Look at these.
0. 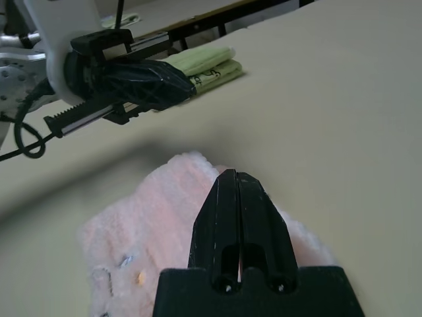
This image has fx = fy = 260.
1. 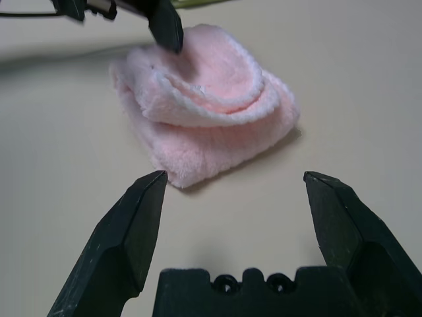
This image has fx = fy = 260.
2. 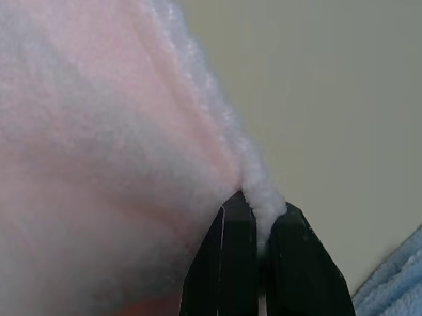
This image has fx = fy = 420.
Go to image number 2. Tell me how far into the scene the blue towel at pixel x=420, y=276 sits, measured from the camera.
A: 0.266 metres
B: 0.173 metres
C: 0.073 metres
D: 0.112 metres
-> B: 0.173 metres
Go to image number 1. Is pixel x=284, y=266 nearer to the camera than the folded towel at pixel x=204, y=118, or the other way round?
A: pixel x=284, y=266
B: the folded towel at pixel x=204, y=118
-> A: pixel x=284, y=266
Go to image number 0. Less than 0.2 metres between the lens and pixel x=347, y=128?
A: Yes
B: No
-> B: No
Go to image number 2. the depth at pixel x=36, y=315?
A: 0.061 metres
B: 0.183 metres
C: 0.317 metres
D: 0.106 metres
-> D: 0.106 metres
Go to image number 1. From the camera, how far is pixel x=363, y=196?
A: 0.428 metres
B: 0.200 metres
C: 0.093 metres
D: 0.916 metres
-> B: 0.200 metres
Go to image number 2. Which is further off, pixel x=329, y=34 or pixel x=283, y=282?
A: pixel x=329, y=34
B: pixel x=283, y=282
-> A: pixel x=329, y=34
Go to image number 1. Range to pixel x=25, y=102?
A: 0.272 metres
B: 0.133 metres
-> A: 0.272 metres
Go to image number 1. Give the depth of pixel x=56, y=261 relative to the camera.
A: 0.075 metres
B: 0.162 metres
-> B: 0.162 metres
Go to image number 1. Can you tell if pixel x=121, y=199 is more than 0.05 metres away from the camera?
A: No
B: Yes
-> B: Yes
